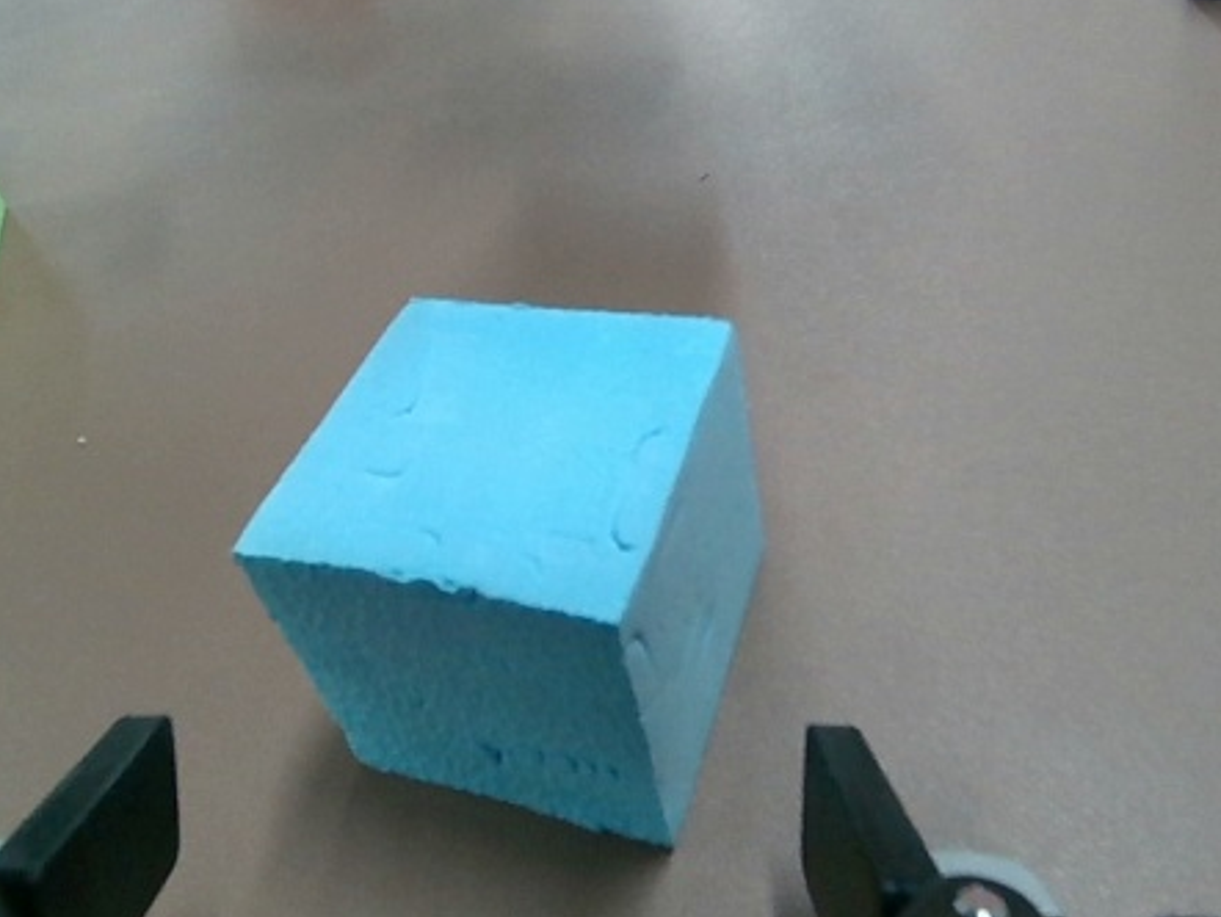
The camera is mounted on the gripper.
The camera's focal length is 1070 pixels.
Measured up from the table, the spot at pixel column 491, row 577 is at two inches.
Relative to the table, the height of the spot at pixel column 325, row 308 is zero inches.
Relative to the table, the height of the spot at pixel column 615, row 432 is two inches.
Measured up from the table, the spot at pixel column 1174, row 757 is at zero inches.
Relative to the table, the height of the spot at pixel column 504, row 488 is two inches.
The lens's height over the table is seven inches.
